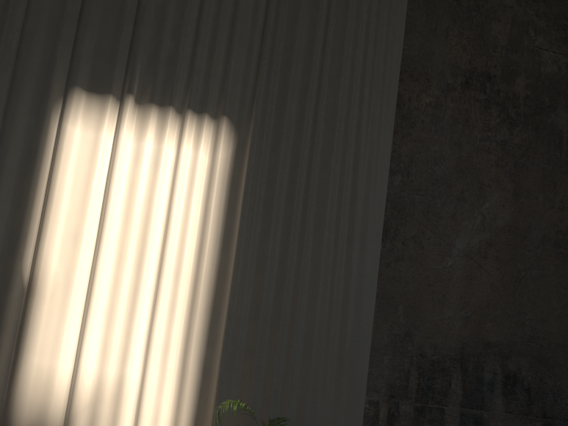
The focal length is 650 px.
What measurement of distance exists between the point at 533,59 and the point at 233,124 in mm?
3927

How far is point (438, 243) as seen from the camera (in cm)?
749

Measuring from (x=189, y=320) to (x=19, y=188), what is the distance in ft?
7.20

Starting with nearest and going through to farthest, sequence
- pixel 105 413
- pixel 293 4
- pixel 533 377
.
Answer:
pixel 105 413, pixel 533 377, pixel 293 4

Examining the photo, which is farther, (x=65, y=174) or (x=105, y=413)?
(x=65, y=174)

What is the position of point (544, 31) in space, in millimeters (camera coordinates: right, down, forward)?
(3284, -2273, 8438)

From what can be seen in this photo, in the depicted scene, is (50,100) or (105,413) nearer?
(105,413)

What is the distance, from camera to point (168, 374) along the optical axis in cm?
647

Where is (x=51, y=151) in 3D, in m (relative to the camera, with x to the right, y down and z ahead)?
(-2.44, -0.63, 6.94)

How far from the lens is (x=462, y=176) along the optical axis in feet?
25.5

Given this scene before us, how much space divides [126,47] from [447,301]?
14.9 feet

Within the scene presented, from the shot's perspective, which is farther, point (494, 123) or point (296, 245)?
point (494, 123)

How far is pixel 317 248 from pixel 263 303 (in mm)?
866

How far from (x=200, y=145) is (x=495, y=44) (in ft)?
12.9

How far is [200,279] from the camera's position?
6.74 meters

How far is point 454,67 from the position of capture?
810 centimetres

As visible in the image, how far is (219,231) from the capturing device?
6.97 metres

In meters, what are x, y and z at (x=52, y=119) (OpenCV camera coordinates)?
(-2.43, -0.97, 6.99)

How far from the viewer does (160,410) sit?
250 inches

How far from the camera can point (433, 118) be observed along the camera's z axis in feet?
25.8

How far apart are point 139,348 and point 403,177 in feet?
11.7

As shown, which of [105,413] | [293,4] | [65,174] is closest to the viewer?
[105,413]

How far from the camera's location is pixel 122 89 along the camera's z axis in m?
7.22
